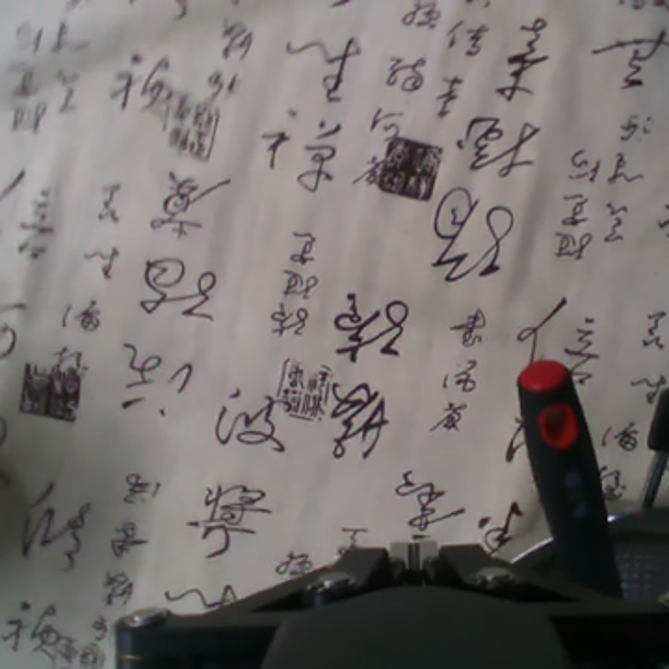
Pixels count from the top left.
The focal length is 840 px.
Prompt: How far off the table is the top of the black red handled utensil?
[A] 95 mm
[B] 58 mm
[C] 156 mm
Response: [C] 156 mm

